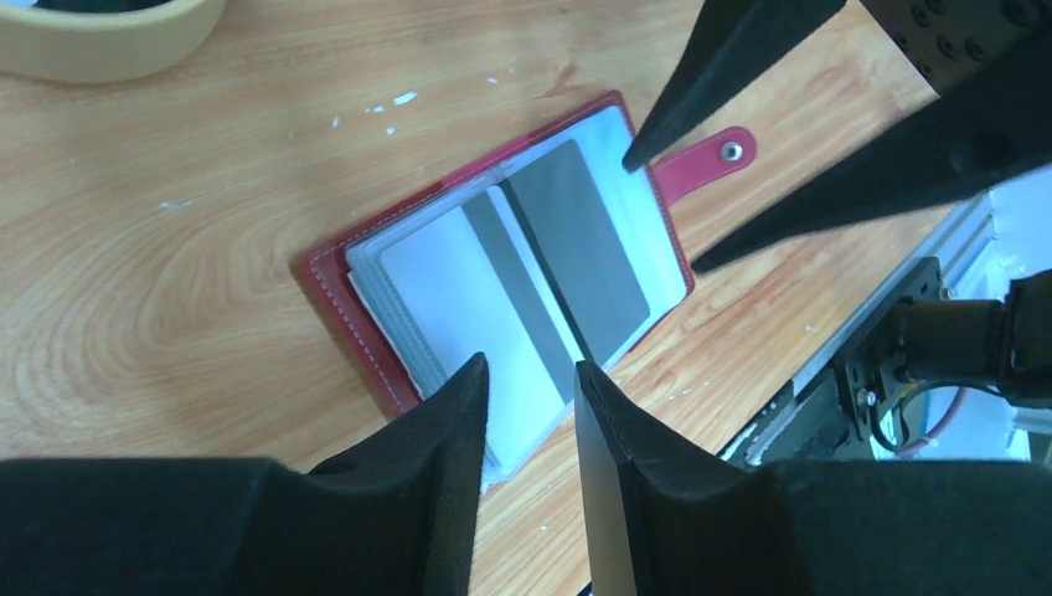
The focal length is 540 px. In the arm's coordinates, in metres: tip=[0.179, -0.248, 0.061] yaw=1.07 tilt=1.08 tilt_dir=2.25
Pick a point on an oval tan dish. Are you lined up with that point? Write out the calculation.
Oval tan dish: at (86, 34)
Spot straight below the gripper: (446, 363)
Gap right in the picture ≈ -0.104 m
Gap up in the picture ≈ 0.073 m
Picture right, in the arm's axes = (cos(yaw), sin(yaw)) = (cos(1.07), sin(1.07)) = (0.480, 0.877)
Picture up, in the arm's axes = (-sin(yaw), cos(yaw)) = (-0.877, 0.480)
Move = gap right × picture right + gap up × picture up = -0.104 × (0.480, 0.877) + 0.073 × (-0.877, 0.480) = (-0.114, -0.056) m
Target = tip + move = (0.179, -0.248) + (-0.114, -0.056) = (0.065, -0.304) m
Distance to move = √((-0.114)² + (-0.056)²) = 0.127 m
Lined up (within 0.02 m)? 0.127 ≥ 0.02, so no
